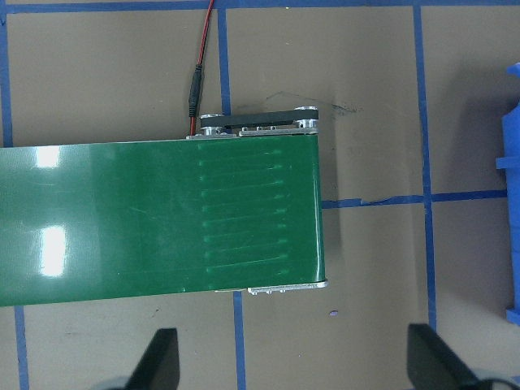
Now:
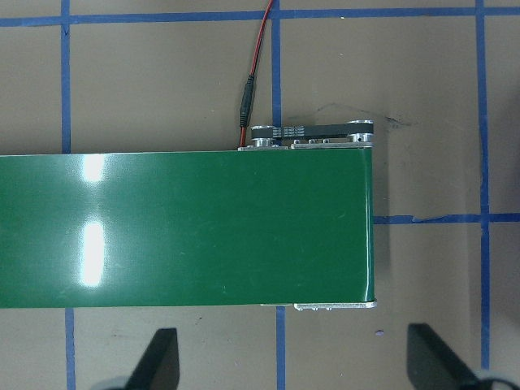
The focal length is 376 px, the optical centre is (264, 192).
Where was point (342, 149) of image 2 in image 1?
[289, 136]
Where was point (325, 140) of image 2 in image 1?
[272, 127]
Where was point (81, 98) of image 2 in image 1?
[22, 91]
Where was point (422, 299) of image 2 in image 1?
[372, 278]
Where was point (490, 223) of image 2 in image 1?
[432, 203]
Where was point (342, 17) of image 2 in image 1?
[287, 7]
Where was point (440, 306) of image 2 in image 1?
[390, 284]
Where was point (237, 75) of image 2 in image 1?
[185, 65]
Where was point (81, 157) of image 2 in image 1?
[25, 150]
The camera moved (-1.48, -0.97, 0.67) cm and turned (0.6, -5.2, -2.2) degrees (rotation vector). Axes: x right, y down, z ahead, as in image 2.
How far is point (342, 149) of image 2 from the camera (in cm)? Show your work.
Match in image 1: (289, 136)
Lens distortion: small
Without the rotation = (289, 136) rotated by (-0.6, 5.2, 2.2) degrees = (326, 141)
Parallax in x = 326 - 342 = -16 px
Pixels from centre = 326 - 264 = 62 px
Depth = (focal length × move right - pixels from centre × move ahead) / parallax = (376 × (-1.48) - 62 × 0.67) / (-16) = (-556.48 - 41.54) / (-16) = -598.02 / (-16) = 37.4 cm
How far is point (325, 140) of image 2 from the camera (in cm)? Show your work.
Match in image 1: (272, 127)
Lens distortion: small
Without the rotation = (272, 127) rotated by (-0.6, 5.2, 2.2) degrees = (309, 132)
Parallax in x = 309 - 325 = -16 px
Pixels from centre = 309 - 264 = 45 px
Depth = (focal length × move right - pixels from centre × move ahead) / parallax = (376 × (-1.48) - 45 × 0.67) / (-16) = (-556.48 - 30.15) / (-16) = -586.63 / (-16) = 36.7 cm
